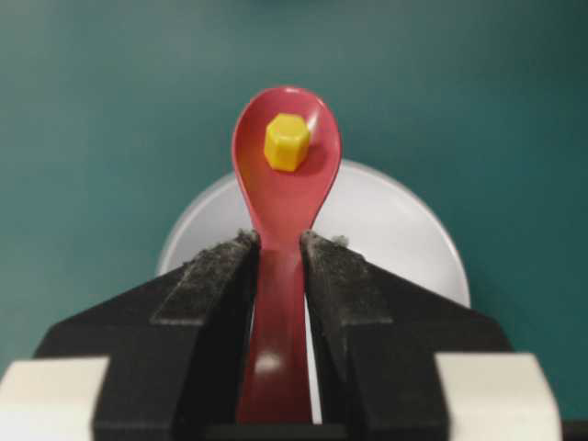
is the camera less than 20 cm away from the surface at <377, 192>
no
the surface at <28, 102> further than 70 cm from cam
no
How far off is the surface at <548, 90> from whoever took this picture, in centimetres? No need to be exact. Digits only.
45
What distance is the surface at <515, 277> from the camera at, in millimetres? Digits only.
376
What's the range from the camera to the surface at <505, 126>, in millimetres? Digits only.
436
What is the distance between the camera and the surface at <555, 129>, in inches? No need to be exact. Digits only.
17
